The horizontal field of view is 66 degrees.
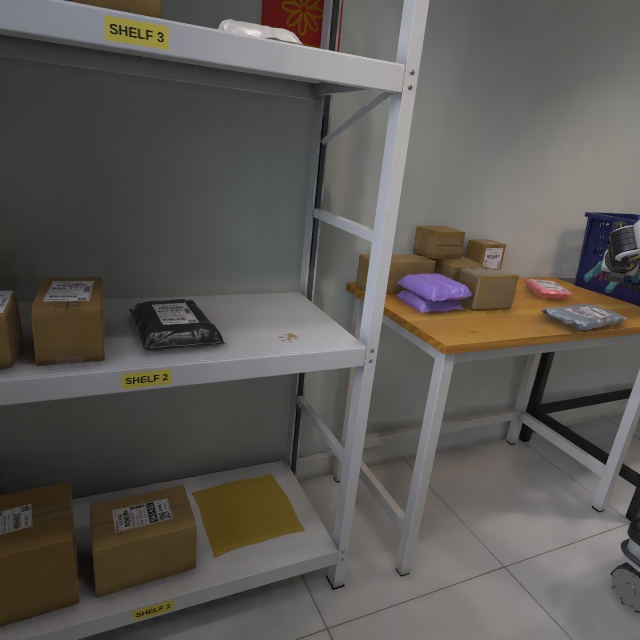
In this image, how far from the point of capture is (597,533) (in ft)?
5.512

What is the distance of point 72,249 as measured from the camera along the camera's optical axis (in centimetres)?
122.7

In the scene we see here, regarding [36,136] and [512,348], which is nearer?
[36,136]

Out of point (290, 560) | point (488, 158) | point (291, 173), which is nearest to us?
point (290, 560)

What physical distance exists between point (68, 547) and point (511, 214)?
1.672m

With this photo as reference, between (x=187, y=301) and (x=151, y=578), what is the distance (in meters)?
0.668

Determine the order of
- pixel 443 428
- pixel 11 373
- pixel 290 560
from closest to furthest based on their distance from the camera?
1. pixel 11 373
2. pixel 290 560
3. pixel 443 428

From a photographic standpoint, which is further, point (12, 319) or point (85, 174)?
point (85, 174)

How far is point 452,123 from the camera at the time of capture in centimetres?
154.1

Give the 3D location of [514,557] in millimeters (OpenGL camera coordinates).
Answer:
(614, -749, -1542)

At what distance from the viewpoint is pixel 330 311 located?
1.601 m

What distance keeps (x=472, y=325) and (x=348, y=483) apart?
20.67 inches

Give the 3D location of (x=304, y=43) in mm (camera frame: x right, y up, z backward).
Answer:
(-40, 721, -1275)

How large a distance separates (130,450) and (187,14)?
3.920 feet

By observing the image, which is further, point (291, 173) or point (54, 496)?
point (291, 173)

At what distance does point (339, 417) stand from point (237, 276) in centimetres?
67.1

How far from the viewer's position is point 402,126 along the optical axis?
962 mm

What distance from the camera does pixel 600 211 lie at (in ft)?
6.404

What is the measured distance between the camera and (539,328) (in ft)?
4.362

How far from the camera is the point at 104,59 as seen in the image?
1.059m

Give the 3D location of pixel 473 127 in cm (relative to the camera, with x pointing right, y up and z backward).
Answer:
(49.5, 62.1, -157.7)

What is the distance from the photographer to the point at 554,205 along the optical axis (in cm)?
184.0

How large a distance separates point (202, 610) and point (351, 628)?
389 mm
